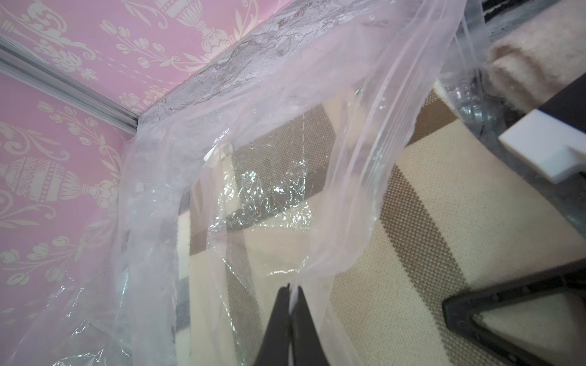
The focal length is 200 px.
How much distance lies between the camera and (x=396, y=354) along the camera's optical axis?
131mm

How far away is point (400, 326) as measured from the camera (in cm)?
13.4

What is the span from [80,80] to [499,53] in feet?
2.36

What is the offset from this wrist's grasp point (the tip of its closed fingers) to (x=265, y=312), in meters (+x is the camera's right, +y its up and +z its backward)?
(-0.022, -0.059, -0.085)

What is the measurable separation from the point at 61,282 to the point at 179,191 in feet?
0.82

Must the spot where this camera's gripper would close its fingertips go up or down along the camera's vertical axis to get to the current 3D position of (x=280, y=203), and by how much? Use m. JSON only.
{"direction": "up", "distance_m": 0.028}

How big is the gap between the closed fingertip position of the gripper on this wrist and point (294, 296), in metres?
0.01

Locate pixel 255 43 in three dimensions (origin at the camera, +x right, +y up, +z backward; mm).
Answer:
(-69, 250, -401)

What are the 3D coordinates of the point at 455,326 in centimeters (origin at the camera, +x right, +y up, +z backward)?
(9.6, -8.0, -12.0)

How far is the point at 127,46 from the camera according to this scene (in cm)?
42.5

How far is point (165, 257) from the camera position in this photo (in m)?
0.33

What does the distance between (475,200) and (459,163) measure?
2.7 centimetres

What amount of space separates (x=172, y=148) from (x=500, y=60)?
48.2 centimetres

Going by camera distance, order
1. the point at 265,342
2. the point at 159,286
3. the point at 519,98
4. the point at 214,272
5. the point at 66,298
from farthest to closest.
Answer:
the point at 66,298
the point at 159,286
the point at 214,272
the point at 519,98
the point at 265,342

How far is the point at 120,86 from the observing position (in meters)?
0.49

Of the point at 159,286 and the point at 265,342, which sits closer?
the point at 265,342

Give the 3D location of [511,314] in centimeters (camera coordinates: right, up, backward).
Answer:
(12.1, -7.0, -11.2)

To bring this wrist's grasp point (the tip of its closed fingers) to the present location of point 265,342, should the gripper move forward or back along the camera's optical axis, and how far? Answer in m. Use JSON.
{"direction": "back", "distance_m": 0.031}

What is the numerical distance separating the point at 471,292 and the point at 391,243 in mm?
49

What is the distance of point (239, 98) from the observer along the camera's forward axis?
0.37 m

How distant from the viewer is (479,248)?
0.13 m

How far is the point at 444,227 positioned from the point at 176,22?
0.54 meters

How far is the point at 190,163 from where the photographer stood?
1.238ft

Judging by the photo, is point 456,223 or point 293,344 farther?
point 456,223

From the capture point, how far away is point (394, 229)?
0.15 metres

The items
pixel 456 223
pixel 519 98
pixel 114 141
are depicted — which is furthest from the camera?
pixel 114 141
